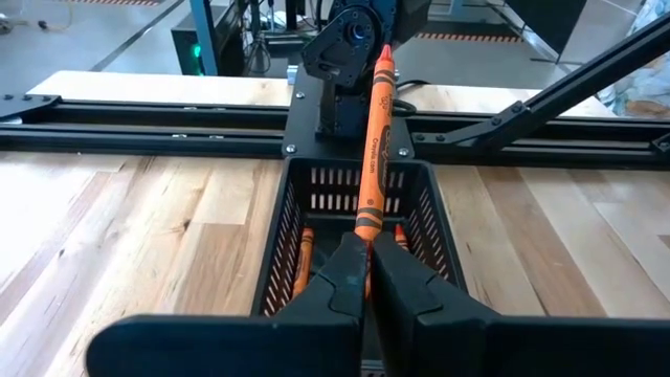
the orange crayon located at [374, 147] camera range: 115 mm
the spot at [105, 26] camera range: 3022 mm
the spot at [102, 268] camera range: 244 mm
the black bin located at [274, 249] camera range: 202 mm
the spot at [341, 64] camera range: 278 mm
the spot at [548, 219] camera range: 300 mm
